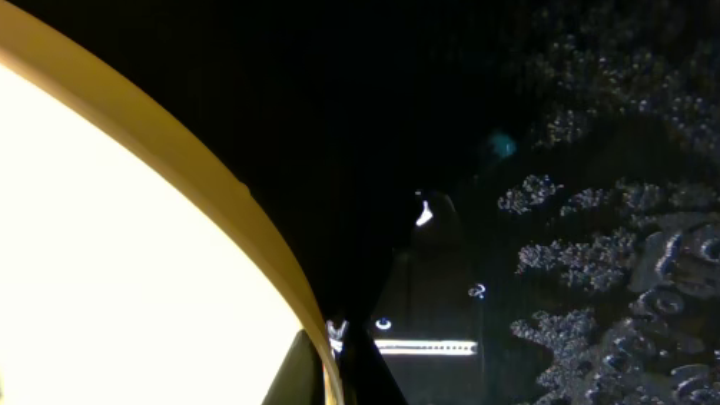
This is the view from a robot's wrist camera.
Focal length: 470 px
Q1. How do pixel (693, 369) and pixel (643, 191) compare, which is closer to the camera?
A: pixel (643, 191)
B: pixel (693, 369)
A1. A

Q2. If you stretched a string from pixel (693, 369) straight to pixel (704, 294), how long would it be?
A: 54 mm
B: 26 mm
A2. B

Q3. Distance from pixel (643, 191) to pixel (100, 337)?
A: 65 mm
B: 35 mm
C: 123 mm
D: 18 mm
A3. C

Q4. how far away is pixel (139, 175) from the camera in this shot
A: 80 mm
B: 118 mm
A4. A

Q5. distance camera pixel (100, 337)
A: 114 mm
B: 23 mm
C: 52 mm
A5. A

Q6. Camera-to-pixel (644, 348) range?
A: 71 mm
B: 106 mm
A6. B

Q7. Give the depth of pixel (704, 294) relative to the camera.
A: 95 mm
B: 61 mm
A7. A

Q8. Pixel (181, 143) is how far from the camera?
A: 32 mm
B: 106 mm
C: 71 mm
D: 48 mm
A8. C

